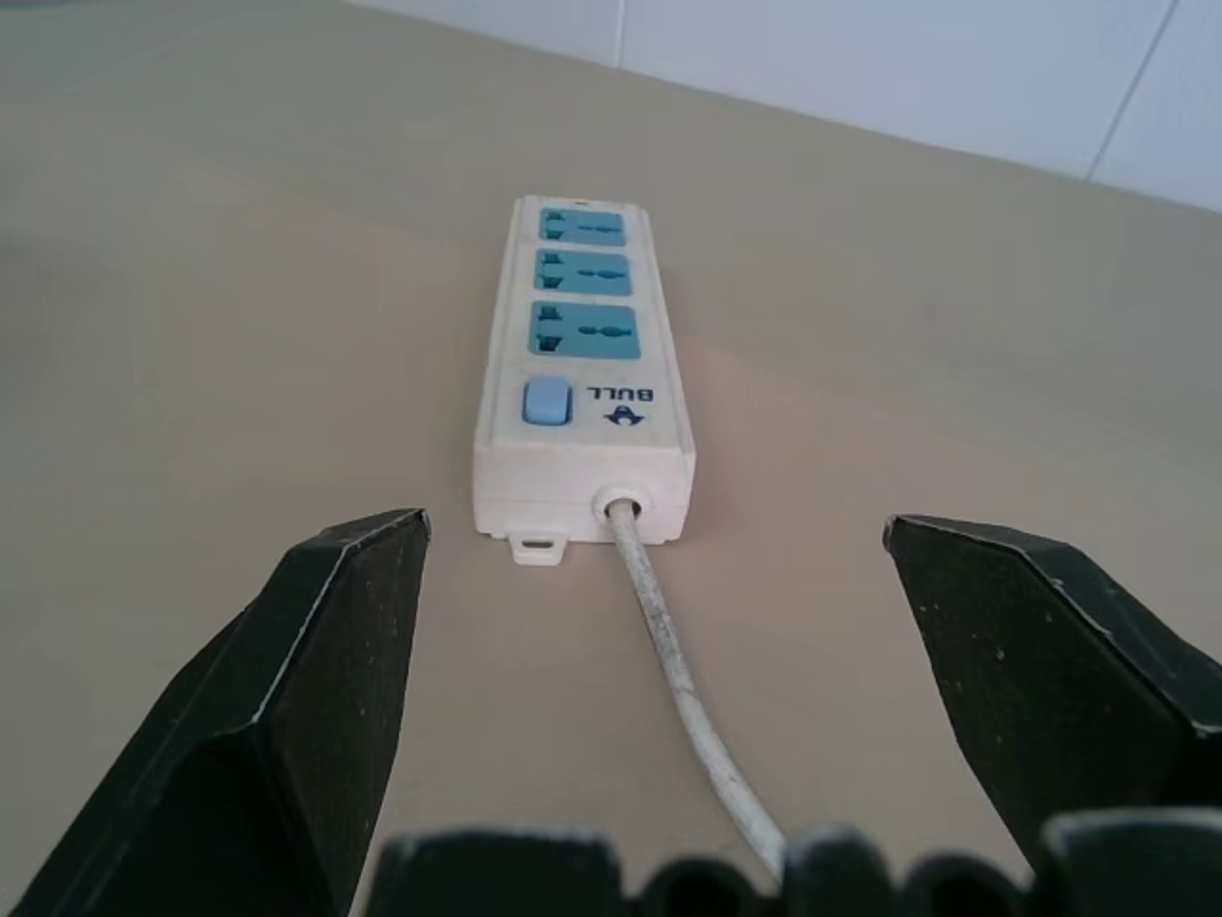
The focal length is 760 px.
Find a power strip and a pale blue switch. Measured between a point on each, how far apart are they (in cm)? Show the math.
Power strip: pixel (583, 428), depth ≈ 21.0 cm
Pale blue switch: pixel (548, 396), depth ≈ 21.2 cm
Difference in the image plane ≈ 1.3 cm
Depth difference = 21.2 − 21.0 = 0.2 cm
Total distance = √(difference in the image plane² + depth difference²) = √(1.3² + 0.2²) = 1.3 cm
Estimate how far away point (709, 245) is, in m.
0.40
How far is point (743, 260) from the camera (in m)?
0.39
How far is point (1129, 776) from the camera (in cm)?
6.2
